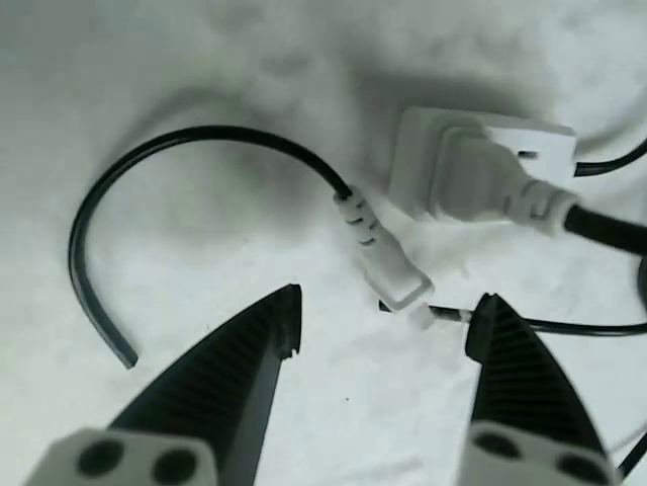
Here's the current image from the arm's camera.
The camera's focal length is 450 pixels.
the socket near (551, 137) depth estimate	13.6 cm
camera range to the surface at (358, 111)	13.4 cm
the surface at (313, 357) depth (from camera)	16.0 cm
camera-to-surface at (332, 203) distance	14.2 cm
the surface at (1, 102) / the socket near (551, 137) distance	14.6 cm
range to the surface at (438, 142)	12.6 cm
closer: the surface at (589, 368) or the surface at (526, 31)	the surface at (526, 31)
the surface at (1, 102) distance from lens	10.6 cm
